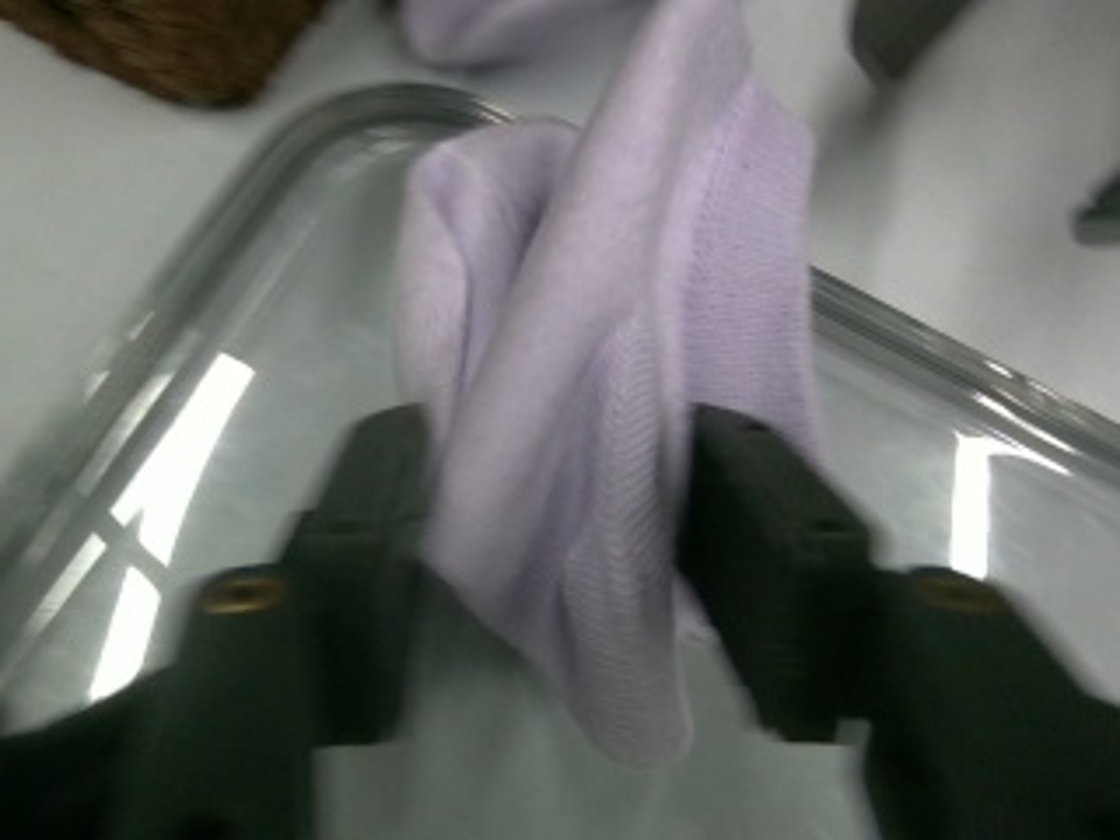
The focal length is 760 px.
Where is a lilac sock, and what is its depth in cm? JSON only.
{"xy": [617, 351], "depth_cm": 8.5}
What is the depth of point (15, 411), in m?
0.111
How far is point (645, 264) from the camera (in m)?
0.086
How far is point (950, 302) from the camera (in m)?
0.140
